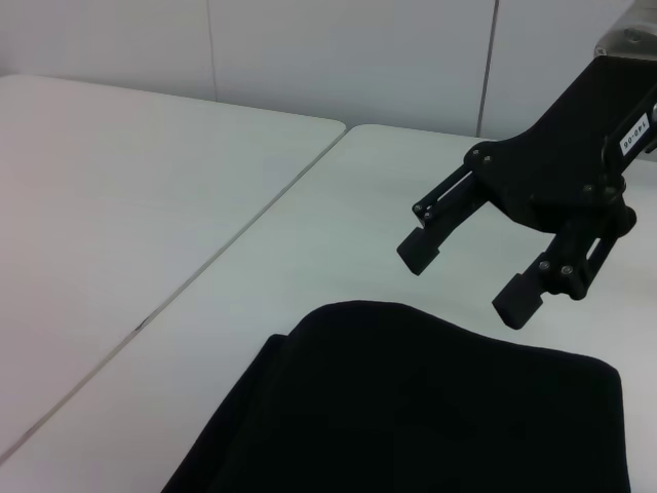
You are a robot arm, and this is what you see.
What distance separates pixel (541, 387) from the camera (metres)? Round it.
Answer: 0.39 metres
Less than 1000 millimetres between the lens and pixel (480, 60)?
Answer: Yes
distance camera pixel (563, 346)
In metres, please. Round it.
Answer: 0.46 metres
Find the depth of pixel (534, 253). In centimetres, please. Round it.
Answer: 57 centimetres
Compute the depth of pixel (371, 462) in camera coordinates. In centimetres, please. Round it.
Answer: 35 centimetres
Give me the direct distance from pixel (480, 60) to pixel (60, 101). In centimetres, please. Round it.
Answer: 59 centimetres
